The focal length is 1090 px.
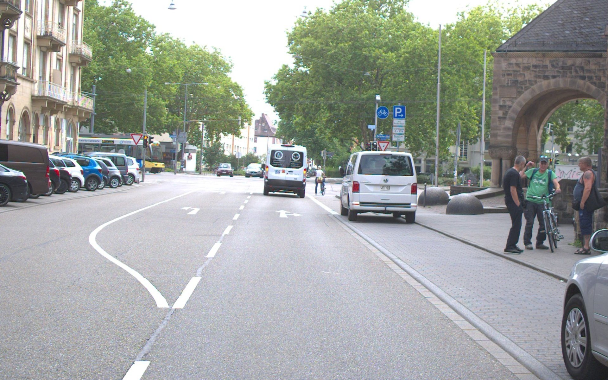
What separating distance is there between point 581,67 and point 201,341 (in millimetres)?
40976

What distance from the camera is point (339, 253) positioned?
1851 cm

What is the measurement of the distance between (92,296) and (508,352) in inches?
193

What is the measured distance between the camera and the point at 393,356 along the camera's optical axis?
337 inches

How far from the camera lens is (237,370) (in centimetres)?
783

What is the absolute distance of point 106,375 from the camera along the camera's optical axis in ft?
24.7

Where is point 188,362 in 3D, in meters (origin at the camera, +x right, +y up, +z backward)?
(-0.84, -1.30, -8.07)

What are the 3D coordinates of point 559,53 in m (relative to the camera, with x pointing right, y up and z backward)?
(11.34, 5.78, -47.73)

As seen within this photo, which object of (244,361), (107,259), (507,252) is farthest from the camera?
(507,252)

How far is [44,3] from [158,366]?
57589 millimetres

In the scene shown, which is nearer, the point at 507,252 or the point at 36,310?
the point at 36,310

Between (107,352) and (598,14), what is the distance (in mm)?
43723

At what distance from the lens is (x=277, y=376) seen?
762cm

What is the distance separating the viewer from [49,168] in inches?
1340

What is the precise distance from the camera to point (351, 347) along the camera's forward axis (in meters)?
8.94

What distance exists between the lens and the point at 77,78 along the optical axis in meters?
74.1

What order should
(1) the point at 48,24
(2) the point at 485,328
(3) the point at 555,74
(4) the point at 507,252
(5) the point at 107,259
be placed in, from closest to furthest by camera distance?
(2) the point at 485,328
(5) the point at 107,259
(4) the point at 507,252
(3) the point at 555,74
(1) the point at 48,24

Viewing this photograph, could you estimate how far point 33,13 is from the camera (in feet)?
197

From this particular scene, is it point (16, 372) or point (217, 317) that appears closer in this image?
point (16, 372)

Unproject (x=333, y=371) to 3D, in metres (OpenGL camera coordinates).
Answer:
(0.23, -1.35, -7.97)

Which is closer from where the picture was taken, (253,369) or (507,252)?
(253,369)

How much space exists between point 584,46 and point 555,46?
1259 mm

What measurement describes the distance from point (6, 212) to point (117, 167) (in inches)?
968
